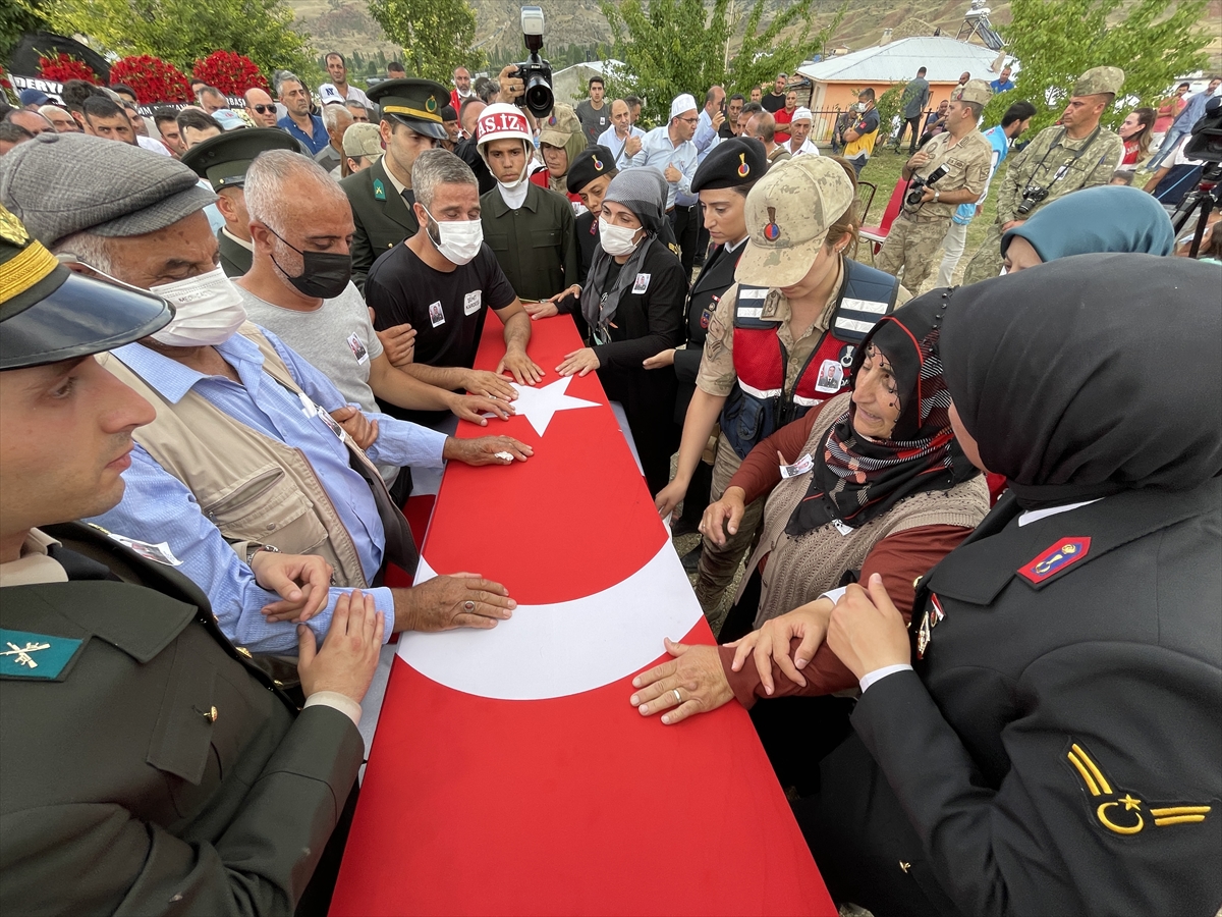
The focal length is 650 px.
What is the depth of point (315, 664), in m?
0.741
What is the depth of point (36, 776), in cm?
49.1
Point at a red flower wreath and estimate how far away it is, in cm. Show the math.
Location: (152, 79)
Edge pixels: (111, 66), (189, 92)
Apparent size = sqrt((189 - 111)**2 + (92 - 66)**2) = 82 px
Actual size ~ 52.9 cm
Depth = focal length * actual size / apparent size = 650 * 52.9 / 82 = 419.3 cm
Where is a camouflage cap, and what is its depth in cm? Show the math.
Location: (790, 219)
Edge pixels: (752, 283), (829, 158)
Apparent size = sqrt((829 - 752)**2 + (283 - 158)**2) = 147 px
Actual size ~ 24.5 cm
Depth = focal length * actual size / apparent size = 650 * 24.5 / 147 = 108.3 cm
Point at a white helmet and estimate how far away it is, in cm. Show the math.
Location: (505, 130)
Edge pixels: (493, 105), (523, 179)
Apparent size = sqrt((523 - 493)**2 + (179 - 105)**2) = 80 px
Actual size ~ 23.0 cm
Depth = focal length * actual size / apparent size = 650 * 23.0 / 80 = 186.9 cm
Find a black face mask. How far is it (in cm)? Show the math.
Location: (318, 271)
Edge pixels: (268, 230), (347, 285)
Apparent size = sqrt((347 - 268)**2 + (285 - 230)**2) = 96 px
Actual size ~ 16.7 cm
Depth = focal length * actual size / apparent size = 650 * 16.7 / 96 = 113.1 cm
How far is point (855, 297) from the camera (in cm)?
112.6
